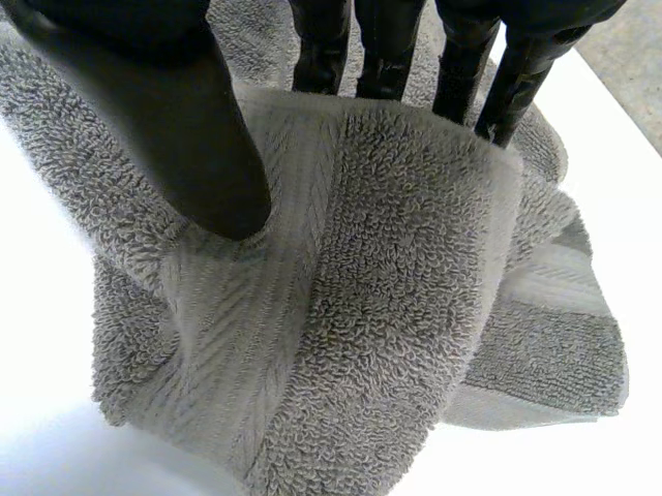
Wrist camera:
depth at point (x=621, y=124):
61.2 cm.
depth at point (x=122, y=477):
25.2 cm.
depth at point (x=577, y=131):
55.1 cm.
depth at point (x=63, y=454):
25.1 cm.
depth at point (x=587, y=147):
54.1 cm.
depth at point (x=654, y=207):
52.1 cm.
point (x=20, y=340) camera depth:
26.9 cm.
